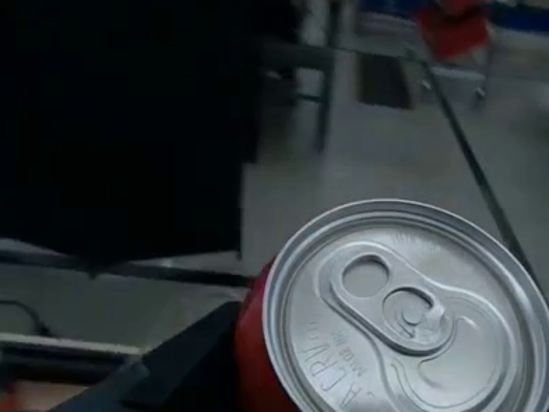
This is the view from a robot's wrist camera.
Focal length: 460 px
how much do we shift the wrist sideways to center the fingers on the can located at column 396, row 338
Answer: Right: 1 millimetre
